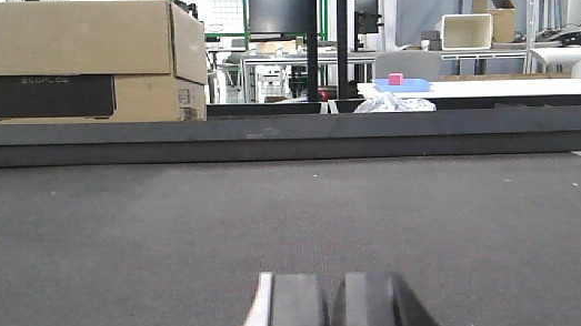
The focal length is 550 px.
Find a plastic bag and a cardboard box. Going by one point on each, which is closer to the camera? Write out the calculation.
Plastic bag: pixel (387, 102), depth ≈ 183.6 cm
Cardboard box: pixel (58, 61), depth ≈ 99.8 cm
Compare the depths: 99.8 < 183.6
Closer: cardboard box
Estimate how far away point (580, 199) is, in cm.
75.9
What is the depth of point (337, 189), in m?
0.830
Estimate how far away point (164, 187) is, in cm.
86.1
